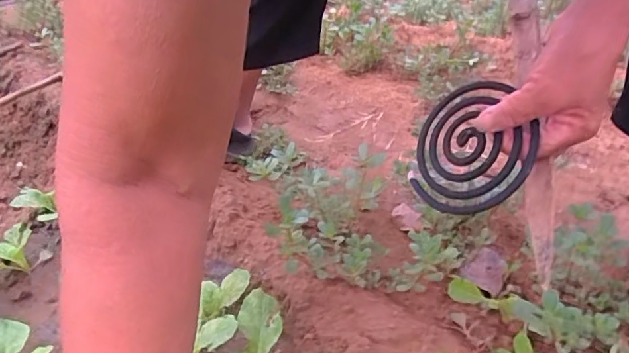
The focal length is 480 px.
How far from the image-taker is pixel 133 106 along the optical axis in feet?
0.727

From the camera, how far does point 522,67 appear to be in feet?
1.442

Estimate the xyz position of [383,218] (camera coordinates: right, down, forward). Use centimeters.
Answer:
(10.0, 6.0, 70.0)

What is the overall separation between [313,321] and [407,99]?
0.603m

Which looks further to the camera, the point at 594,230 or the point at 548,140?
the point at 594,230

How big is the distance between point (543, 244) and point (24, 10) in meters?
1.546

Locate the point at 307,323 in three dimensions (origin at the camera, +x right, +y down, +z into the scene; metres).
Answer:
(-0.007, 0.150, 0.494)

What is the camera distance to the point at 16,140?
92.9 cm

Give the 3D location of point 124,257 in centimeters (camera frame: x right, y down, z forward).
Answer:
(-9.7, 4.2, 24.4)

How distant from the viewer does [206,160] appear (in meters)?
0.272

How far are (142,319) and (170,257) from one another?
0.034 metres

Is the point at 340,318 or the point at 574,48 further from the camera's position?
the point at 340,318

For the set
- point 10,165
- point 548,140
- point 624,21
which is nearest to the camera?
point 624,21

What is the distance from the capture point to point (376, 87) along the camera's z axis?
3.390 ft

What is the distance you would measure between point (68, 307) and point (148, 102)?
11.9cm

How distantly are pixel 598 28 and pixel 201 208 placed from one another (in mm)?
293

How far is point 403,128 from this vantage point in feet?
2.962

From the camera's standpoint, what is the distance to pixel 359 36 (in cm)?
107.7

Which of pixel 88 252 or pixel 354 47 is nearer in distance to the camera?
pixel 88 252

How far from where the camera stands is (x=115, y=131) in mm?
231

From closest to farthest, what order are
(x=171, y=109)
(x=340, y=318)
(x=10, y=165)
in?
1. (x=171, y=109)
2. (x=340, y=318)
3. (x=10, y=165)

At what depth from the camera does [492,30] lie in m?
1.103

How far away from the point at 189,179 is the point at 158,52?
0.084 meters
